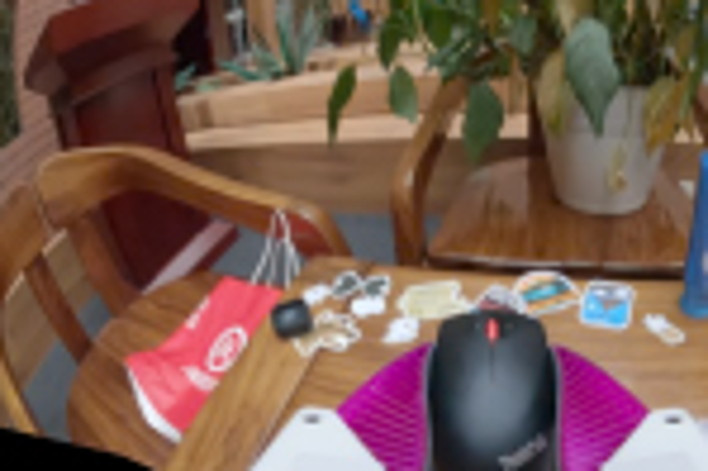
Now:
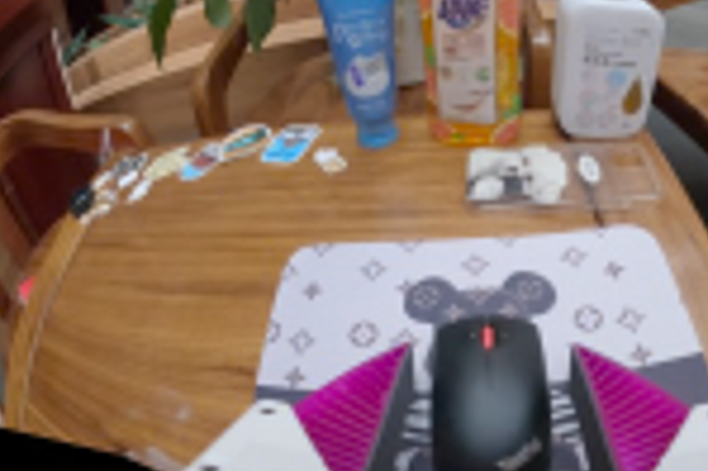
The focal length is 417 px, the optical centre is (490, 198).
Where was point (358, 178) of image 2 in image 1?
[699, 351]
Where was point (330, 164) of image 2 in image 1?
[666, 334]
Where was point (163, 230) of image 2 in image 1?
hidden
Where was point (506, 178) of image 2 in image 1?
out of view
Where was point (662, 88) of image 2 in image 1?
out of view
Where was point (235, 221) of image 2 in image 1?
hidden
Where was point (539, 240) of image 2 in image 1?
out of view
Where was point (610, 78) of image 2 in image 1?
out of view
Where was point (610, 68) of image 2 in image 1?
out of view
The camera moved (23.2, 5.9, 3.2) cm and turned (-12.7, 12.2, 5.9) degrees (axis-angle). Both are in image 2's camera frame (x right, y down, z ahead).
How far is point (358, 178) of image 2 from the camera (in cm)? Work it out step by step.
In image 1: (699, 351)
Lens distortion: too large to triangulate
Depth by eye ~ 33.4 cm
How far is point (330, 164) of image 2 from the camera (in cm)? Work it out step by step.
In image 1: (666, 334)
Lens distortion: too large to triangulate
Depth by eye ~ 35.1 cm
